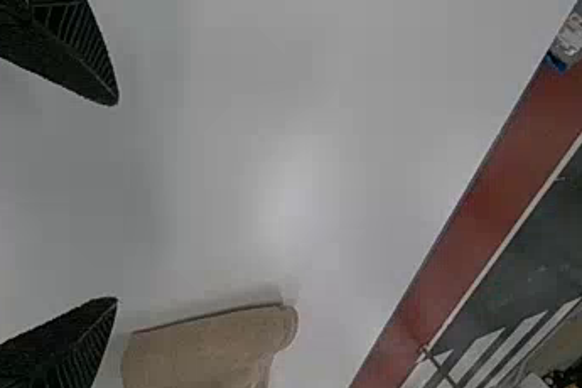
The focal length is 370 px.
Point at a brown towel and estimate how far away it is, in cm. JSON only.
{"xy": [196, 361], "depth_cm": 36.3}
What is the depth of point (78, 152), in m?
0.222
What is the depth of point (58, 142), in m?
0.213
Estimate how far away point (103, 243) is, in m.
0.267
